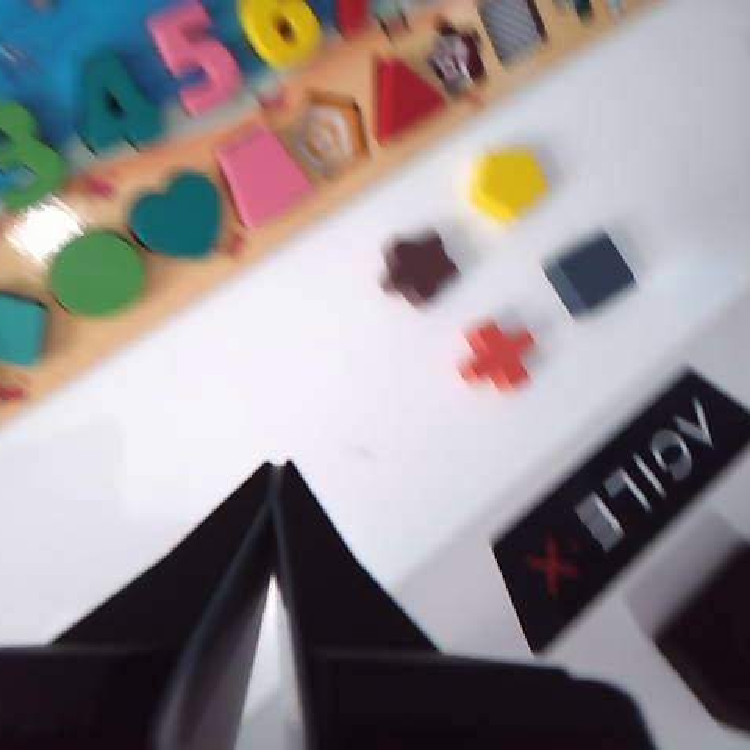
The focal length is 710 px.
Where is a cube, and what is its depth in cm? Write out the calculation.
Location: (8, 321)
Opposite edges: (1, 362), (13, 296)
Apparent size = √((13 − 1)² + (362 − 296)²) = 67 px
True size ≈ 3.0 cm
Distance = focal length × true size / apparent size = 710 × 3.0 / 67 = 31.8 cm
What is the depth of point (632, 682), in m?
0.428
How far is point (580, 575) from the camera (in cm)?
42.8
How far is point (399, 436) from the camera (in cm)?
38.1
